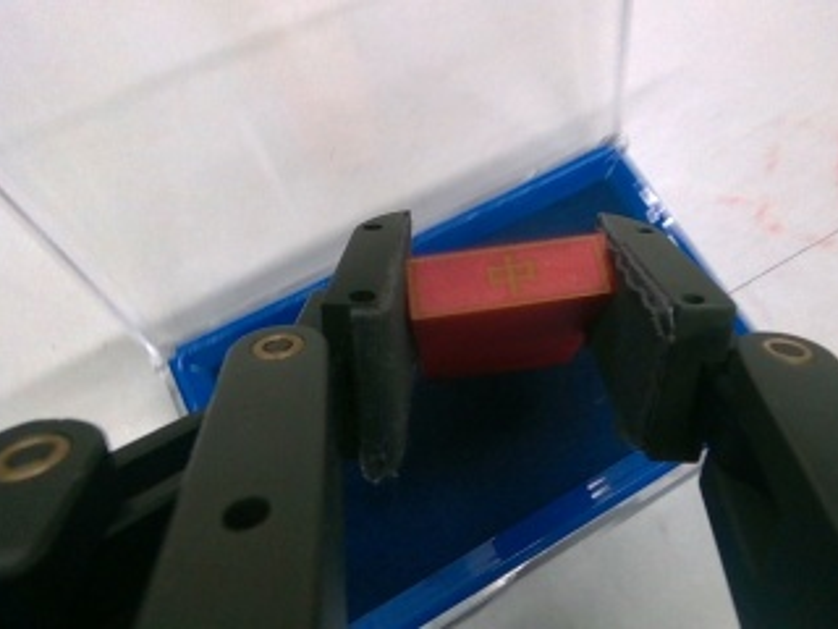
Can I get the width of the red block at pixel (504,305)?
1.3in.
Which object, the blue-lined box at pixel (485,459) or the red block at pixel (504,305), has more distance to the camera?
The blue-lined box.
